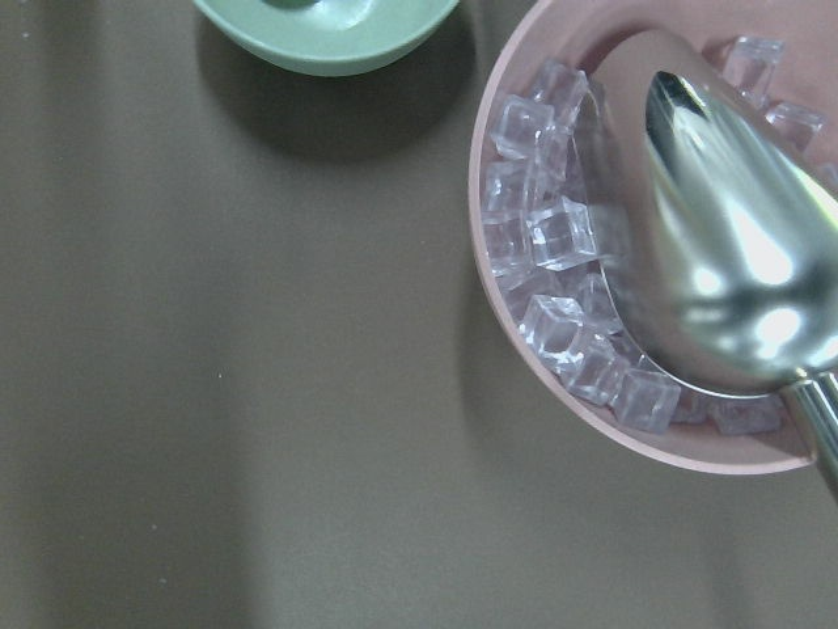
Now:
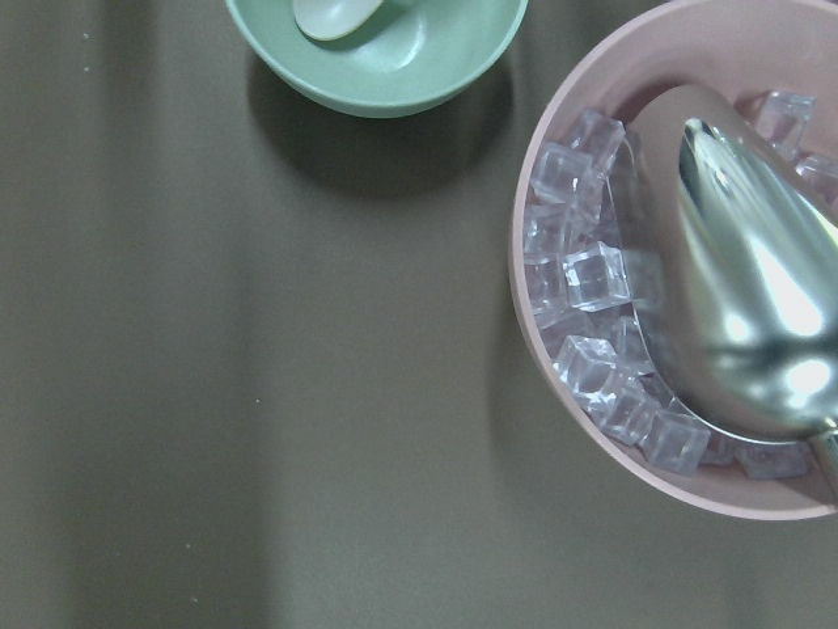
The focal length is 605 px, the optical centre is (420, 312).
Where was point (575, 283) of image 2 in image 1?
[540, 241]
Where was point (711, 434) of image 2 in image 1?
[682, 391]
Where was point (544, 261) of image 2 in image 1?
[507, 219]
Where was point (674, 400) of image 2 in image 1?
[644, 357]
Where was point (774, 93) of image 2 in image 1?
[742, 39]
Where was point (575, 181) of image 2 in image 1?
[537, 134]
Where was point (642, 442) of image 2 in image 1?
[612, 402]
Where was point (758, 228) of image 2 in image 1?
[727, 177]
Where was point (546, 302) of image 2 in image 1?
[512, 262]
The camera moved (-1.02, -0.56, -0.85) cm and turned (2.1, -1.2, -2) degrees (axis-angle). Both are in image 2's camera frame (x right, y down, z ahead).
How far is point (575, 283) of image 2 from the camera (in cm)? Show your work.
Match in image 1: (540, 241)
Lens distortion: small
Corrected for the turn = (540, 241) rotated by (-2.1, 1.2, 2) degrees = (555, 268)
Shift in x = 555 − 575 = -20 px
Pixels from centre = 555 − 420 = 135 px
Depth = (focal length × move right − pixels from centre × move ahead) ÷ shift = (605 × (-1.02) − 135 × (-0.85)) ÷ (-20) = (-617.1 − (-114.75)) ÷ (-20) = -502.35 ÷ (-20) = 25.1 cm
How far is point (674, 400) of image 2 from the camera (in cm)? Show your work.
Match in image 1: (644, 357)
Lens distortion: small
Corrected for the turn = (644, 357) rotated by (-2.1, 1.2, 2) degrees = (657, 388)
Shift in x = 657 − 674 = -17 px
Pixels from centre = 657 − 420 = 237 px
Depth = (focal length × move right − pixels from centre × move ahead) ÷ shift = (605 × (-1.02) − 237 × (-0.85)) ÷ (-17) = (-617.1 − (-201.45)) ÷ (-17) = -415.65 ÷ (-17) = 24.4 cm
